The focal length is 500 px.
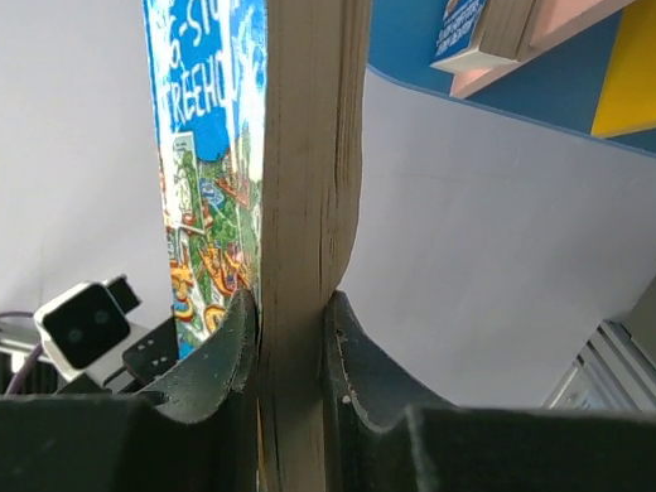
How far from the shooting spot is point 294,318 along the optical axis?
0.388 feet

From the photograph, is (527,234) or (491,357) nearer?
(527,234)

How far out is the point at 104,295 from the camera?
299 millimetres

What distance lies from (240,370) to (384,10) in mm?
384

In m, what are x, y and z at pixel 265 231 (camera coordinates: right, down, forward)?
(-0.014, -0.003, 0.109)

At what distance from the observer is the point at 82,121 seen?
620 millimetres

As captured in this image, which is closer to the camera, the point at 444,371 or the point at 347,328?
the point at 347,328

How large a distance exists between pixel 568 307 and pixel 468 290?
0.155m

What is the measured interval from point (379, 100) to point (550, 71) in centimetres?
22.4

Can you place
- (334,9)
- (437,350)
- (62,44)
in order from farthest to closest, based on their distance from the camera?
1. (437,350)
2. (62,44)
3. (334,9)

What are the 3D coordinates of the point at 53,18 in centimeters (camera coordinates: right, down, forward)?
(-32.5, -27.0, 56.1)

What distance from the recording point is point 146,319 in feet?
2.528

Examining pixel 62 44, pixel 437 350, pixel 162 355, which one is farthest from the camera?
pixel 437 350

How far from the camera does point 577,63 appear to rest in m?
0.420

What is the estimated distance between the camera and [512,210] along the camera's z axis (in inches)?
26.52

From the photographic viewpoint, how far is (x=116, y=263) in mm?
721

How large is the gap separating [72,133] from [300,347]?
62.7cm

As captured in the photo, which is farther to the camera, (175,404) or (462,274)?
(462,274)

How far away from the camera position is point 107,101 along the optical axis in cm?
60.8

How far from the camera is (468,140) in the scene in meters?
0.626

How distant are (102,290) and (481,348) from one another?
63.7 centimetres

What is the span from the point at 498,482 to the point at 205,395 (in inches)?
2.05

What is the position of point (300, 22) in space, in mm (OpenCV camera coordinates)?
(-5, -44, 97)
